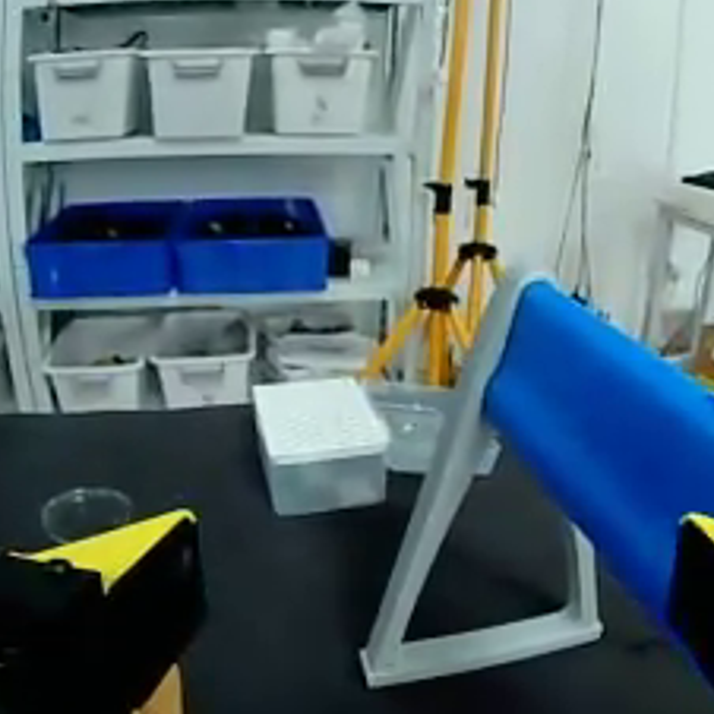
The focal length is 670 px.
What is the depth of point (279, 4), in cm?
193.1
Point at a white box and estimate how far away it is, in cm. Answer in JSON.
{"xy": [320, 434], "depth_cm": 55.1}
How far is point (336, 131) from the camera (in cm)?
173.0
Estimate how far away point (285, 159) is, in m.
2.245
